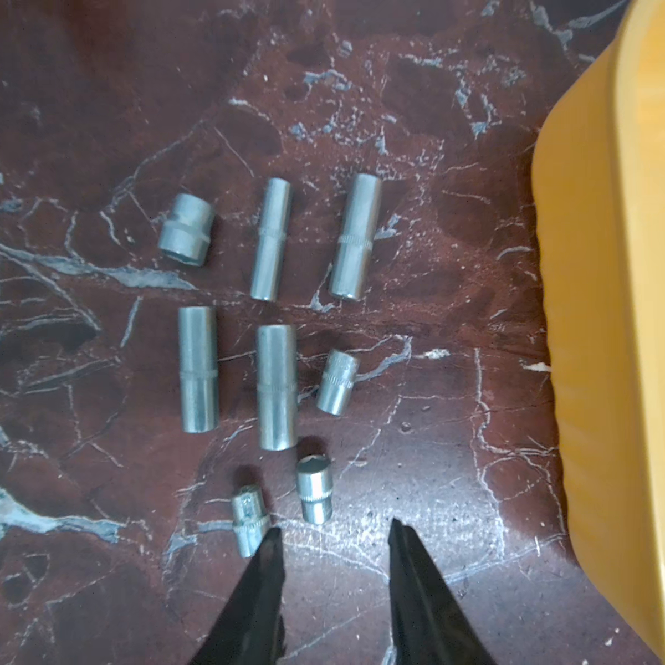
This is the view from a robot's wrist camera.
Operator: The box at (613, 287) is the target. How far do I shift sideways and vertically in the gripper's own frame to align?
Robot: 8.4 cm right, 4.8 cm up
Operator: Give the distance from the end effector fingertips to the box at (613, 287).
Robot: 10.7 cm
